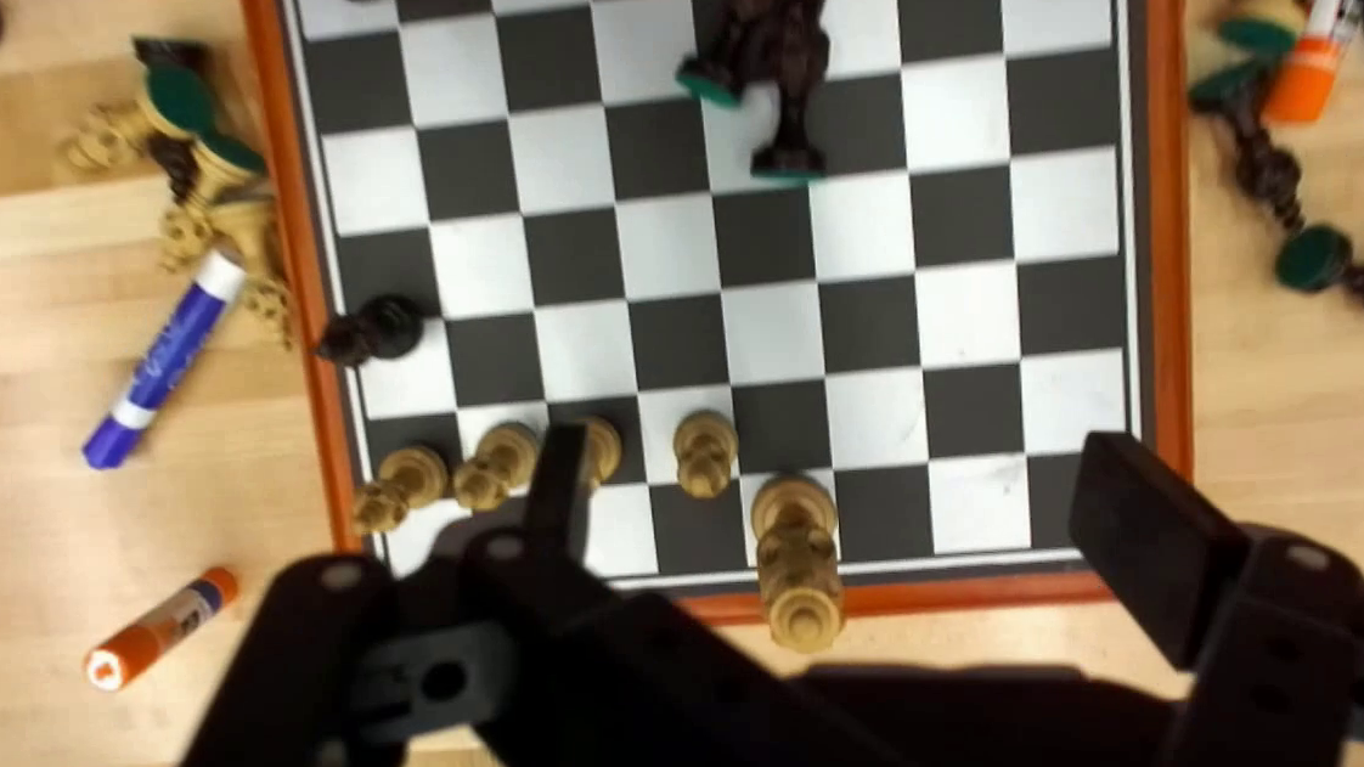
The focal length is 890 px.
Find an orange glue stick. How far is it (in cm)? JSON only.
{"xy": [163, 627], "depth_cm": 37.8}
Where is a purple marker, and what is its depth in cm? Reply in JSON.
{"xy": [163, 356], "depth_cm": 39.7}
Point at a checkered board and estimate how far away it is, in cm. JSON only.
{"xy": [1166, 227], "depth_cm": 35.7}
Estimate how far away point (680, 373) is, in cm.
38.2
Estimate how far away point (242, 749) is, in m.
0.081
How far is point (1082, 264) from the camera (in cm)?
36.2
